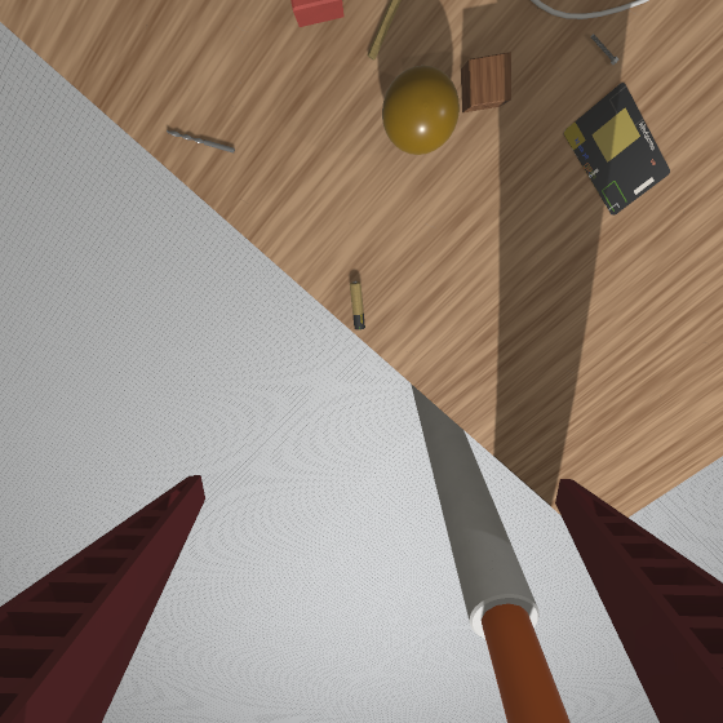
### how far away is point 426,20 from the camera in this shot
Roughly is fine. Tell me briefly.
It's about 0.31 m away.

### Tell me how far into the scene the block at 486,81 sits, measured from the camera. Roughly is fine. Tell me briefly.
Somewhere near 0.30 m.

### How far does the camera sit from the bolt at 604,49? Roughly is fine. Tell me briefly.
It's 0.31 m away.

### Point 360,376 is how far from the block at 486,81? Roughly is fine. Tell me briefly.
Close to 0.93 m.

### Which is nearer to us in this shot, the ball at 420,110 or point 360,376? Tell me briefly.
The ball at 420,110, by the look of it.

